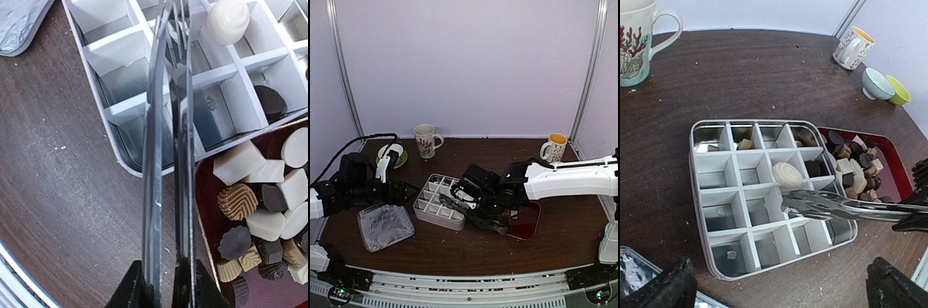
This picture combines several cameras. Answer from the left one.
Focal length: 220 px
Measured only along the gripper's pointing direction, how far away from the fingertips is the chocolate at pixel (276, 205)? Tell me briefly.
Roughly 2.7 inches ahead of the tips.
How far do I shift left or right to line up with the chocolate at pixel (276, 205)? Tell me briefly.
Estimate: 3.6 inches right.
